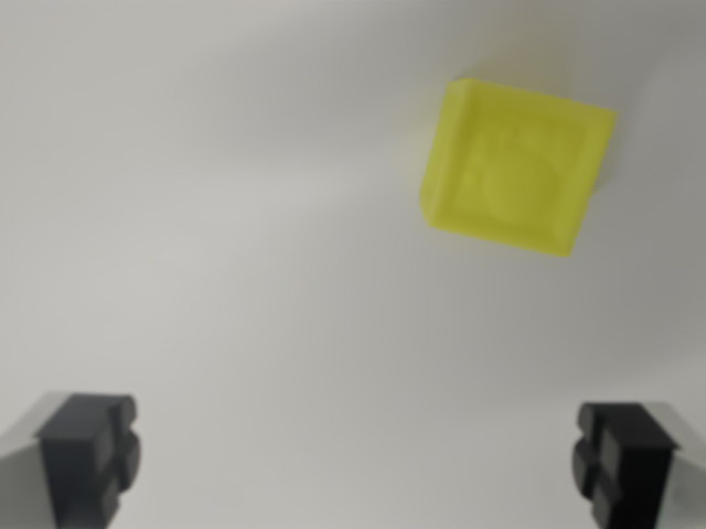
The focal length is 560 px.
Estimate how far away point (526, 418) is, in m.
0.285
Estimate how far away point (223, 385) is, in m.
0.282
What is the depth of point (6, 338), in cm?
27.7
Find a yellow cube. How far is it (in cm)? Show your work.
Position in the image: (517, 168)
Edges: (496, 241), (533, 92)
Size in the image = √((533 − 496)² + (241 − 92)²) = 154 px
Actual size ≈ 5.3 cm
Depth = focal length × actual size / size in the image = 560 × 5.3 / 154 = 19.3 cm
